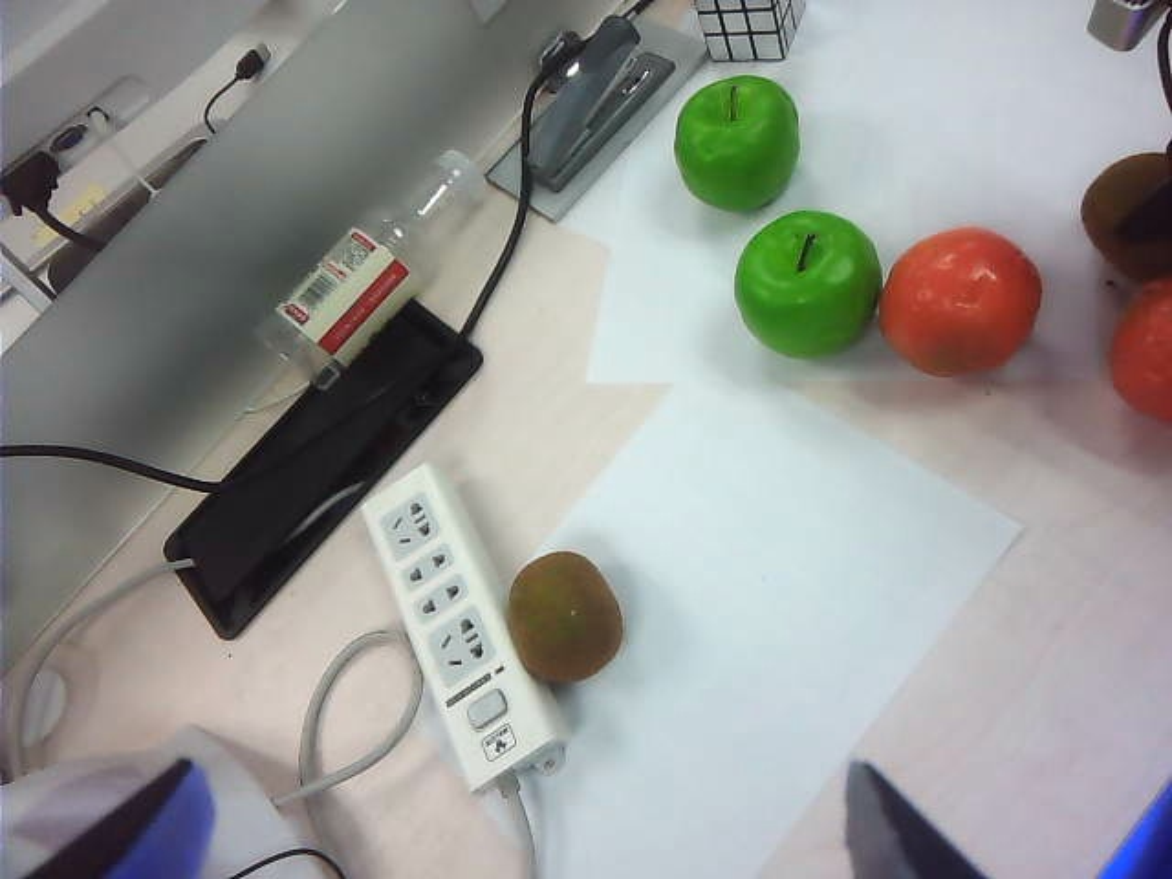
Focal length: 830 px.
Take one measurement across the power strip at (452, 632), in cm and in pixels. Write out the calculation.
Physical span ~ 5.7 cm
Edge pixels: (414, 648), (502, 612)
Apparent span = sqrt((502 - 414)**2 + (648 - 612)**2) = 95 px
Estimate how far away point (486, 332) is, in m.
0.606
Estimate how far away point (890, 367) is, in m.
0.484
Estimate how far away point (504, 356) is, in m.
0.590
